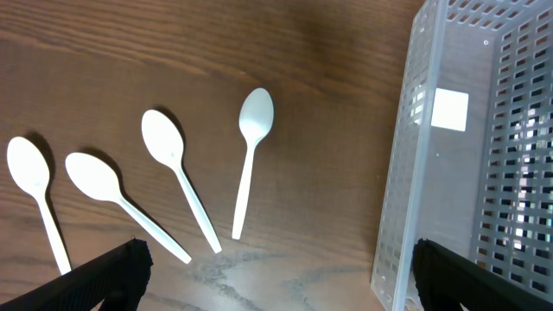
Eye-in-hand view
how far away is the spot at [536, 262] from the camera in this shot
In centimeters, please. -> Approx. 23.6 cm.
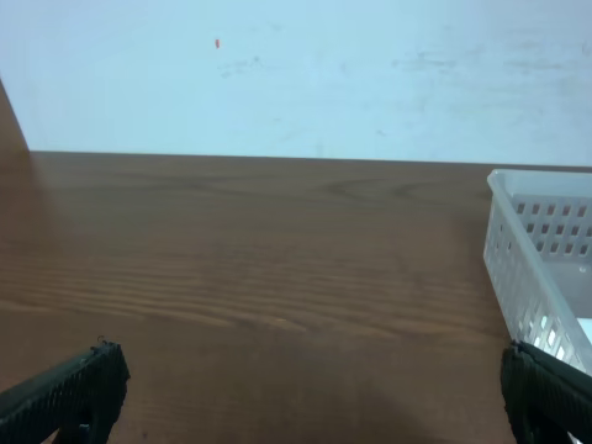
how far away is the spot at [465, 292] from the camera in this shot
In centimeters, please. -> Approx. 35.3 cm.
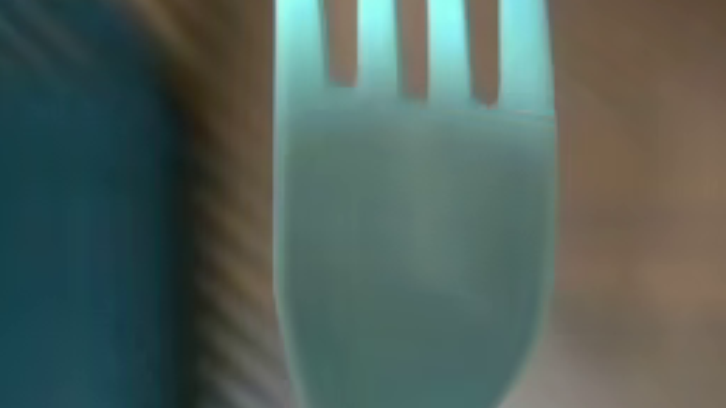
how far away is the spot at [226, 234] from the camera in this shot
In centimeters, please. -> Approx. 27.4 cm.
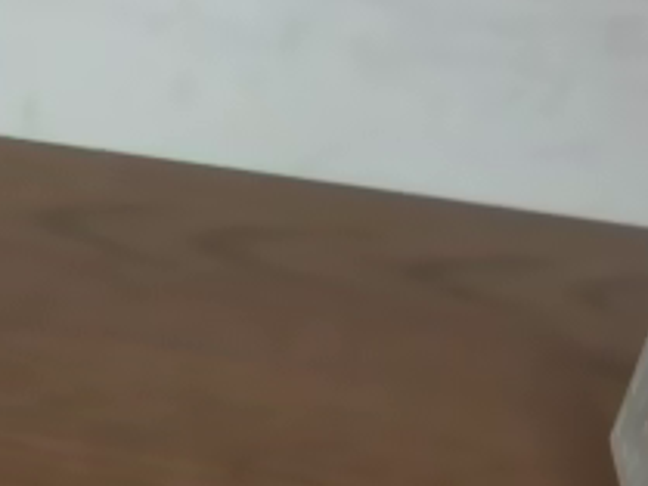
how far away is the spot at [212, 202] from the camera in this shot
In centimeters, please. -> Approx. 57.2 cm.
